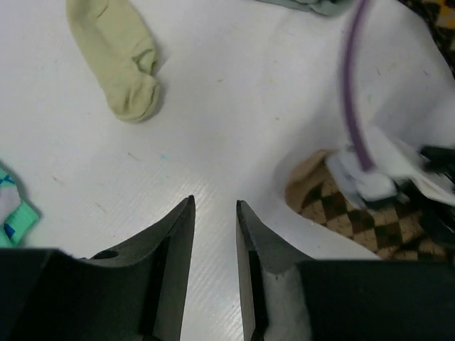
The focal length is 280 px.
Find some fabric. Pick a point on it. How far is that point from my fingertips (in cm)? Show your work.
Where the fingertips would meet: at (215, 205), depth ≈ 14.9 cm
Fabric: at (114, 40), depth ≈ 30.2 cm
Forward = object depth − fingertip depth = 30.2 − 14.9 = 15.3 cm
Right of the fingertips ≈ -11.6 cm
Down from the fingertips ≈ -16.2 cm
Total distance = √(forward² + right² + down²) = √(15.3² + (-11.6)² + (-16.2)²) = 25.1 cm
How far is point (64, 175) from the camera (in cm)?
30.3
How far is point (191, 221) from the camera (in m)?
0.13
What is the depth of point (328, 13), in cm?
30.1
